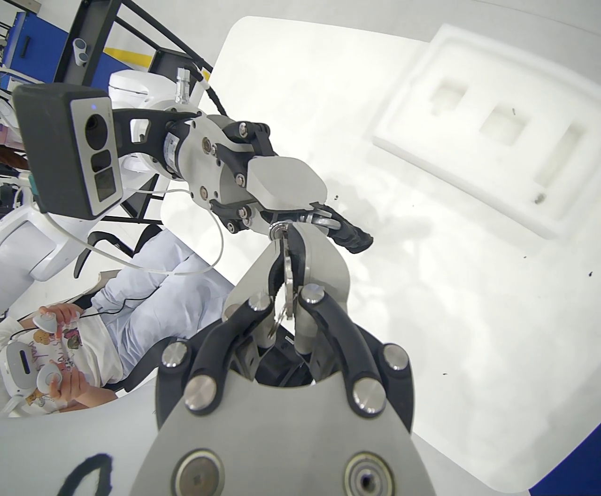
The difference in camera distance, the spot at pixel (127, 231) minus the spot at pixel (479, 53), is 158.8 cm.
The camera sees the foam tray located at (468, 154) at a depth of 31.3 cm.
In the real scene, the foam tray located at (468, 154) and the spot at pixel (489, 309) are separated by 23.9 cm, point to point.
